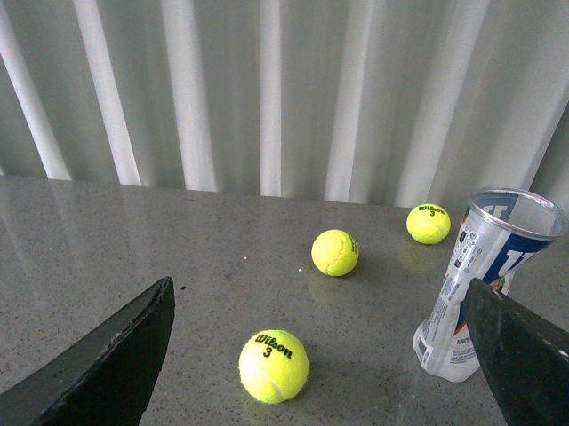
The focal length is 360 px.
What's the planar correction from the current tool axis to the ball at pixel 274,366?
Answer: Left 1.8 cm; down 21.1 cm.
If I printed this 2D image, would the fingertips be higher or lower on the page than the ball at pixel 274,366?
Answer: Higher.
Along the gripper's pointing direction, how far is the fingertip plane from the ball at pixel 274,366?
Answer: 13.6 cm.
